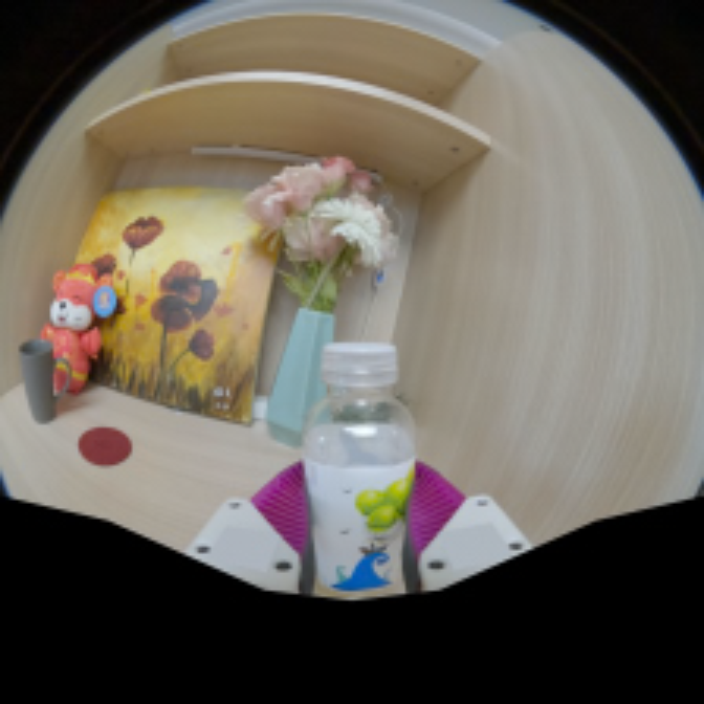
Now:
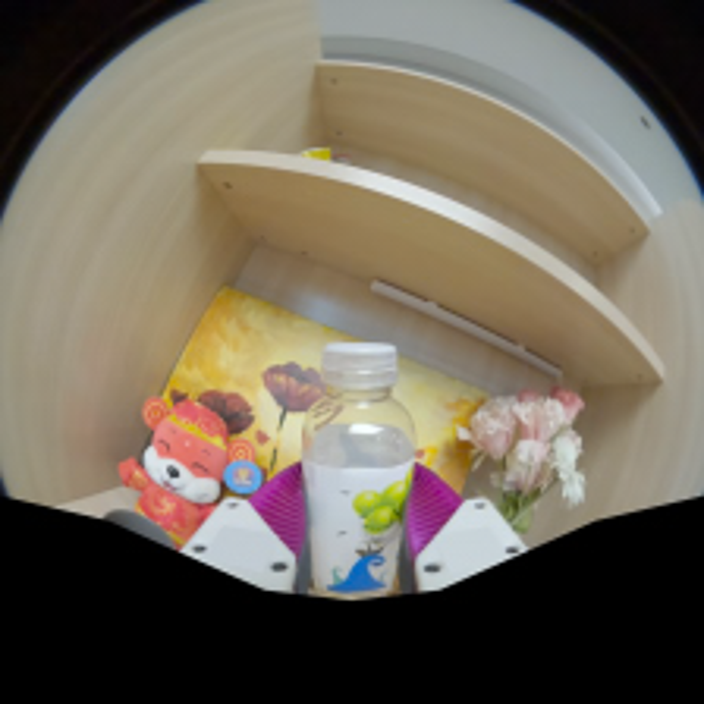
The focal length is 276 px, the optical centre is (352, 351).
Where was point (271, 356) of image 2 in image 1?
[128, 220]
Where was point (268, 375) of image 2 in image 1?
[125, 232]
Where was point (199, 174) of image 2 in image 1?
[86, 135]
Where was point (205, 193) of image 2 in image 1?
[88, 142]
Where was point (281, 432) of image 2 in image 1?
[131, 266]
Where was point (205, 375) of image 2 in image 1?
[91, 252]
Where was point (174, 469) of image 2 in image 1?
[63, 303]
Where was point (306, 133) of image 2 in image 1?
[161, 80]
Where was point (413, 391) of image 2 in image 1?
[220, 207]
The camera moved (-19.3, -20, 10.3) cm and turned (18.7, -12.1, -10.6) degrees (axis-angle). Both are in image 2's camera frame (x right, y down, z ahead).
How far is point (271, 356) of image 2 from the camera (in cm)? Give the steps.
Match in image 1: (128, 220)
Lens distortion: too large to triangulate
Estimated depth ≈ 40.7 cm
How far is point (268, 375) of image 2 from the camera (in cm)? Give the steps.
Match in image 1: (125, 232)
Lens distortion: too large to triangulate
Estimated depth ≈ 39.7 cm
